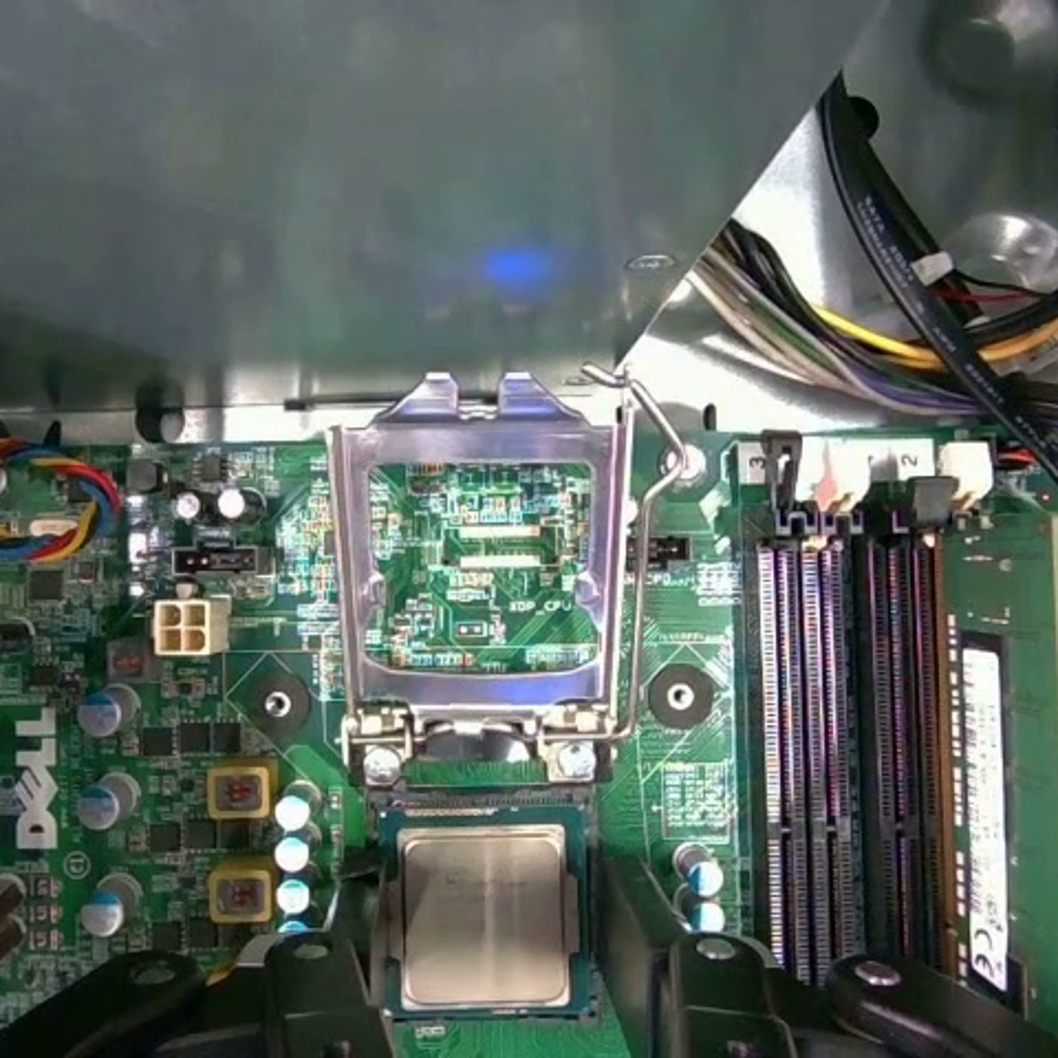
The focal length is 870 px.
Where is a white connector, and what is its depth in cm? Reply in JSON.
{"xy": [188, 627], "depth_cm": 15.2}
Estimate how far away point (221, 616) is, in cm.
15.9
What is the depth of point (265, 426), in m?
0.17
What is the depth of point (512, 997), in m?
0.15
